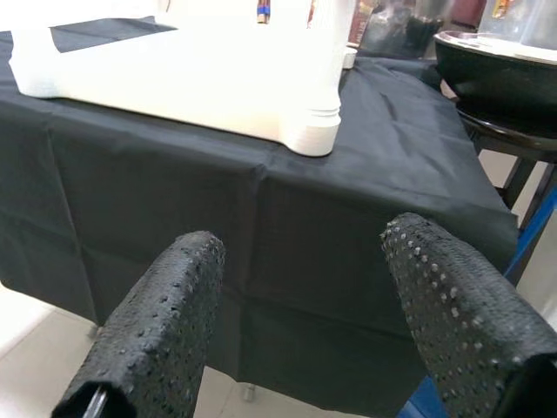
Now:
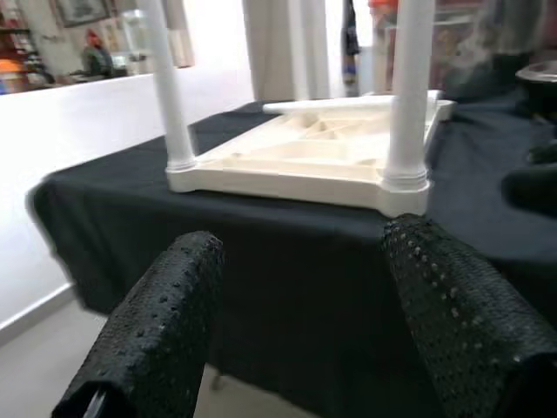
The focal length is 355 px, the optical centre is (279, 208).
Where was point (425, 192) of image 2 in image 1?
[335, 128]
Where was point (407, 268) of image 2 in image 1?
on the gripper
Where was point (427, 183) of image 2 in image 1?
[339, 120]
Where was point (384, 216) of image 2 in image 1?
[289, 149]
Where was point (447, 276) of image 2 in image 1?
on the gripper
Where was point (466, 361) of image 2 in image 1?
on the gripper
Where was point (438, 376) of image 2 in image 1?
on the gripper
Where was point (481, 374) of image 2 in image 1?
on the gripper
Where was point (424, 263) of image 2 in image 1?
on the gripper
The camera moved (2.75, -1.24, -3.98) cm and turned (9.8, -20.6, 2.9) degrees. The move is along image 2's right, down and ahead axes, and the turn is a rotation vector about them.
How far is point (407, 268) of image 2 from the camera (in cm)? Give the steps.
Same point in image 1: it moves with the camera, so can't triangulate
Estimated depth ≈ 8.8 cm
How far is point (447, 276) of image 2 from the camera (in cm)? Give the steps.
Same point in image 1: it moves with the camera, so can't triangulate
Estimated depth ≈ 7.0 cm
